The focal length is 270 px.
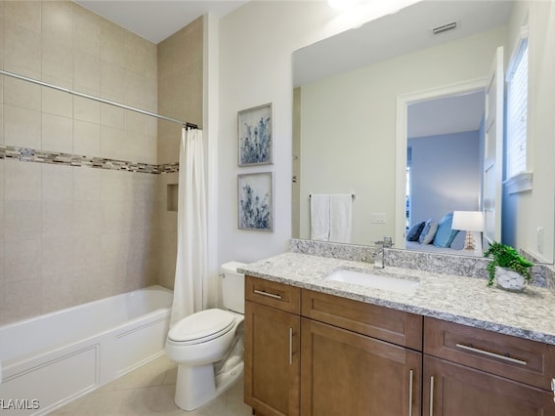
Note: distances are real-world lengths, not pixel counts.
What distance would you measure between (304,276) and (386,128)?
101 cm

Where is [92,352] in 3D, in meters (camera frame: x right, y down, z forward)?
(-1.23, 0.96, 1.80)

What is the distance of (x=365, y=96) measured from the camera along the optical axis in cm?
165

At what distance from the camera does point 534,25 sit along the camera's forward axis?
112 centimetres

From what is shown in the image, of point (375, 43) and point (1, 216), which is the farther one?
point (1, 216)

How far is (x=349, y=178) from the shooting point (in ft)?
5.68

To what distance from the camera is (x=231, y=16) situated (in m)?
2.30

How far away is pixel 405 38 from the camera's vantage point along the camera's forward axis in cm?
149

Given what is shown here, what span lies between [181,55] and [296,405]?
2983mm

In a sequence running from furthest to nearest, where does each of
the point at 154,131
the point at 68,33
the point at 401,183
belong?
the point at 154,131 → the point at 68,33 → the point at 401,183

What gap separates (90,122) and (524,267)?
10.4 feet

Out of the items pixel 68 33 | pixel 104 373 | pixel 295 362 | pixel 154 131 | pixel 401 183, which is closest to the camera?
pixel 295 362

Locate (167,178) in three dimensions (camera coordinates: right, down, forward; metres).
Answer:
(-1.16, -0.31, 2.84)

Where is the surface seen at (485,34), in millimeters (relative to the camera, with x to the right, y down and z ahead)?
(1037, -865, 1301)

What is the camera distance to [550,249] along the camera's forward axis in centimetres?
107

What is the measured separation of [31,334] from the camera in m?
2.07

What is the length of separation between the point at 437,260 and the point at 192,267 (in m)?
1.80

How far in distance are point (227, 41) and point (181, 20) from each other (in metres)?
0.54

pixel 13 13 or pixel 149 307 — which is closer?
pixel 13 13

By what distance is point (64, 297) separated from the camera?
228cm

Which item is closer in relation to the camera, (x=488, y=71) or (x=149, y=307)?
(x=488, y=71)

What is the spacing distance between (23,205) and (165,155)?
1196mm

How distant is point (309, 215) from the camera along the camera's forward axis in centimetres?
190
